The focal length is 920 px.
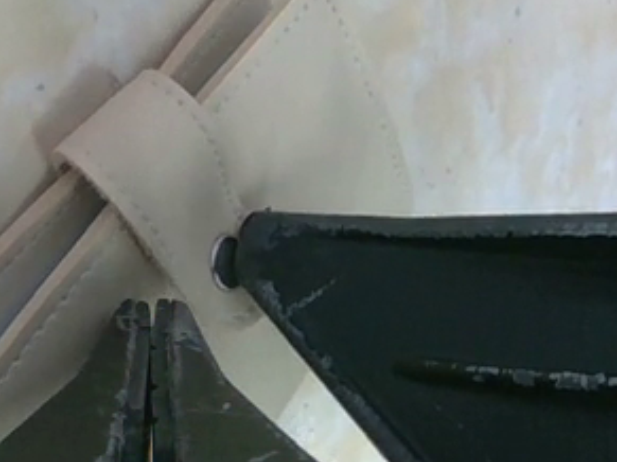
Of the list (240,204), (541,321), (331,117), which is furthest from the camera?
(331,117)

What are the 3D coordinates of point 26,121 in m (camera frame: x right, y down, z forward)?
(-0.045, -0.017, 0.140)

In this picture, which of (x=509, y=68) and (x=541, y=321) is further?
(x=509, y=68)

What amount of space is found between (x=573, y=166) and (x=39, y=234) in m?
0.237

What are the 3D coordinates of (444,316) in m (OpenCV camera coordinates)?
(0.020, 0.013, 0.148)

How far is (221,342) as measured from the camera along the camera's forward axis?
0.177m

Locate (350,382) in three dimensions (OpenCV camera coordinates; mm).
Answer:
(6, 24, 148)

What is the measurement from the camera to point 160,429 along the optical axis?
92mm

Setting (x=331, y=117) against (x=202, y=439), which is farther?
(x=331, y=117)

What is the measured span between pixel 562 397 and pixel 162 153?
71 mm

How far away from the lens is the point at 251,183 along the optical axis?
0.173 m

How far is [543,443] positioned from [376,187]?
0.278 ft

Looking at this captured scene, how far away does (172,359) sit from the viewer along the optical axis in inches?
4.40

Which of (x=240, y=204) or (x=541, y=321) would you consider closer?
(x=541, y=321)

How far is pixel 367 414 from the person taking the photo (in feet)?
0.478

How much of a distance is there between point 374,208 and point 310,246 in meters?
0.057

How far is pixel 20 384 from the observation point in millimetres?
142

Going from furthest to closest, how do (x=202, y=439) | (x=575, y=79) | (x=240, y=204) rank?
(x=575, y=79) → (x=240, y=204) → (x=202, y=439)

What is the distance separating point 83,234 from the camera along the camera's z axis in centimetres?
15.2

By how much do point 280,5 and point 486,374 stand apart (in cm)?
7.9

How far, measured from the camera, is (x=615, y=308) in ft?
0.471

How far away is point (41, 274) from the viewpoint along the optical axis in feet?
0.486
